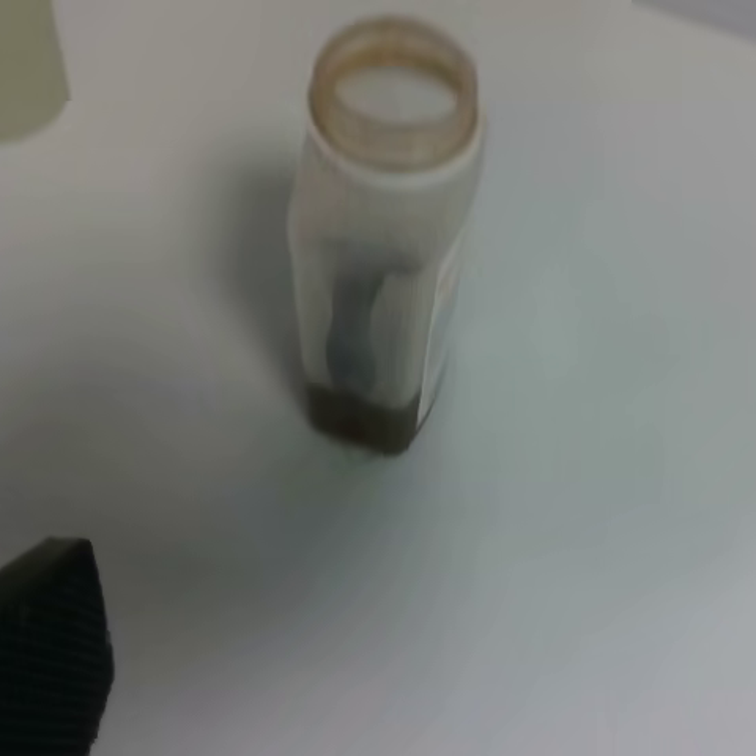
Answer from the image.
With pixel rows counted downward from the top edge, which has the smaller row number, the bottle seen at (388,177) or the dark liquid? The bottle.
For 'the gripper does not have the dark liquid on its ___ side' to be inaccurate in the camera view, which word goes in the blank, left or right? Left.
